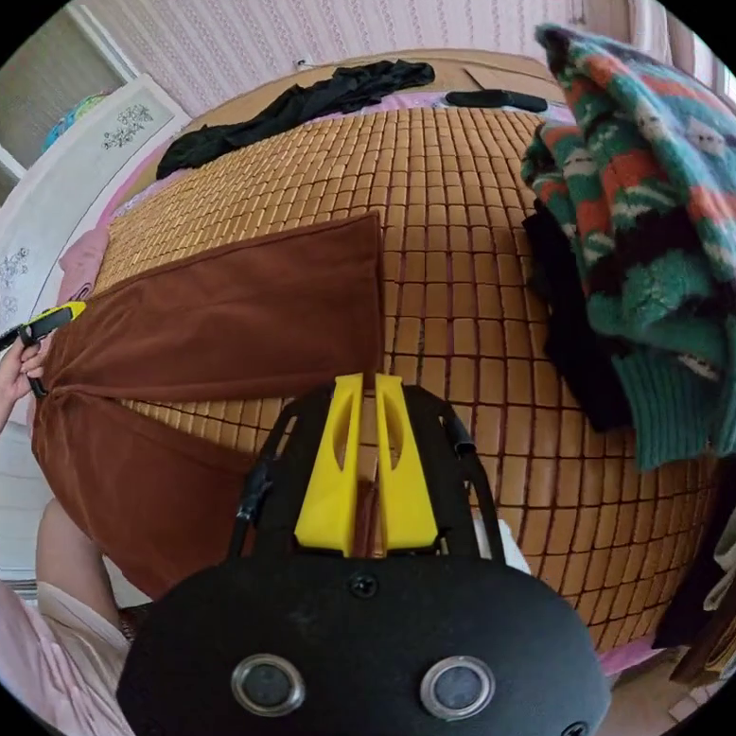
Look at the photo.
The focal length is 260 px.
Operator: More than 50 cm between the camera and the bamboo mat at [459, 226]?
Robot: no
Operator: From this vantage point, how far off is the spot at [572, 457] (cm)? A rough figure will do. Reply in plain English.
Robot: Estimated at 14 cm.
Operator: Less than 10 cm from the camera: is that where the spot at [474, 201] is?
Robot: no
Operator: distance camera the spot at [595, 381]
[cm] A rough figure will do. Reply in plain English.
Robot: Roughly 14 cm from the viewpoint.
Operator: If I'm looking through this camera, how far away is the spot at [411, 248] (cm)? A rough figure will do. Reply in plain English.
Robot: 23 cm or so.
